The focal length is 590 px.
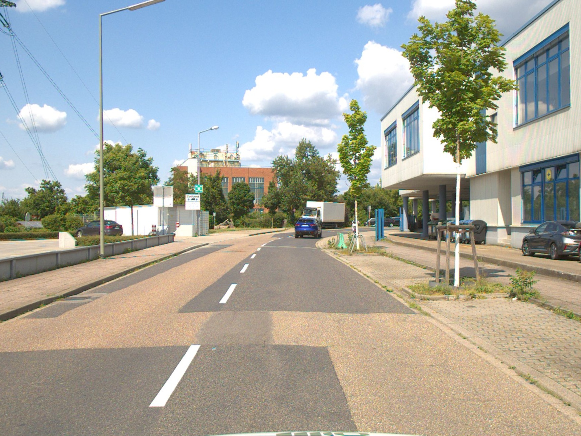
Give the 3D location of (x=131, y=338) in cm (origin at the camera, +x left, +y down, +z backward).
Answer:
(197, 141, -727)

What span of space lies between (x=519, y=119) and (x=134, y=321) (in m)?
27.3

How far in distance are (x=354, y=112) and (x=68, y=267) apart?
14.5 metres

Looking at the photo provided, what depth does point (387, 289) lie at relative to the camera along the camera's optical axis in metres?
13.1

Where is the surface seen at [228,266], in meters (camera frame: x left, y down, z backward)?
(1.94, 1.45, -18.42)

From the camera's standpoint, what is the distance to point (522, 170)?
30588 millimetres

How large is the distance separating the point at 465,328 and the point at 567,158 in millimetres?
20334

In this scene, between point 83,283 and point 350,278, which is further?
point 350,278

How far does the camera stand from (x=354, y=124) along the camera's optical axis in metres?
26.2

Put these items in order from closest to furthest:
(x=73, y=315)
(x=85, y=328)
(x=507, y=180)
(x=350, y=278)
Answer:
(x=85, y=328) < (x=73, y=315) < (x=350, y=278) < (x=507, y=180)

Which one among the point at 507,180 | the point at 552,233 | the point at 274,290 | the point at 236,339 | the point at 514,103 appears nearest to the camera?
the point at 236,339

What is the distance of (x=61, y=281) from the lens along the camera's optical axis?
13.5 meters

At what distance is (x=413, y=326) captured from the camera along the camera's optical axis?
829 cm

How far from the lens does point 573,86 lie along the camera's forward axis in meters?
24.4

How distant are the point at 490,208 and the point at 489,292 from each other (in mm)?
25762

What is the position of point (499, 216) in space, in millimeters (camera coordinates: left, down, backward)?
(-12139, -86, -34101)

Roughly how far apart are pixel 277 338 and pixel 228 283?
6537 millimetres

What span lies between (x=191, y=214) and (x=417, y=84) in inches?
1723

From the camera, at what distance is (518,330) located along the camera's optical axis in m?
7.83

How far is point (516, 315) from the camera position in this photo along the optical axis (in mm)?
9147

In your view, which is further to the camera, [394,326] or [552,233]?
[552,233]

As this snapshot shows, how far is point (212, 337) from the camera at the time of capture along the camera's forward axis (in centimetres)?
716
